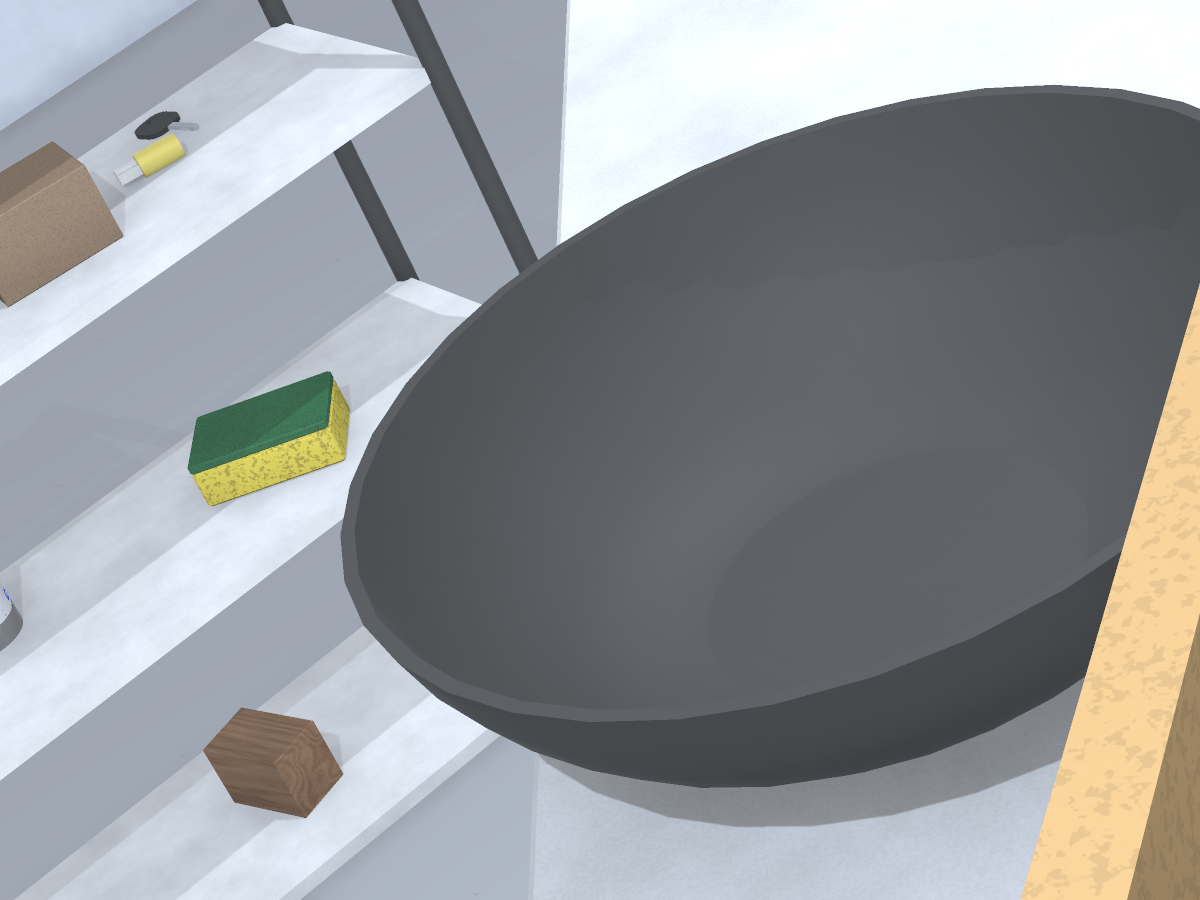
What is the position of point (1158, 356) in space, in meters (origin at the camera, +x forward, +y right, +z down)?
(0.568, 0.112, -0.019)

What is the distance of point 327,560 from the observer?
2.15 m

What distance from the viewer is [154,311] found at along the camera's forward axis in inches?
102.97

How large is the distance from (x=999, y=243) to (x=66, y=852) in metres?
1.47

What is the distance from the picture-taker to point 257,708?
2019mm

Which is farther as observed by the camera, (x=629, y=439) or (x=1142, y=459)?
(x=629, y=439)

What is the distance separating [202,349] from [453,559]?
1970 mm

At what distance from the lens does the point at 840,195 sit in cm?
61.7

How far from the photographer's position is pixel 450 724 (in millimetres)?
1895

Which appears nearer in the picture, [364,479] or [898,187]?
[364,479]

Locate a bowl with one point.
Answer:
(797, 444)

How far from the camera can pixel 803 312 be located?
619 millimetres

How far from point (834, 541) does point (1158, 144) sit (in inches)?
4.08

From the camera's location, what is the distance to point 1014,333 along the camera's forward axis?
598 mm

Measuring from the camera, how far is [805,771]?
48.2cm

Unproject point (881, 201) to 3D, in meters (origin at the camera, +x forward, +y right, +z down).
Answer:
(0.615, 0.061, -0.054)

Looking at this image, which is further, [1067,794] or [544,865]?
[544,865]

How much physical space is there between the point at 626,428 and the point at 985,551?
0.302ft
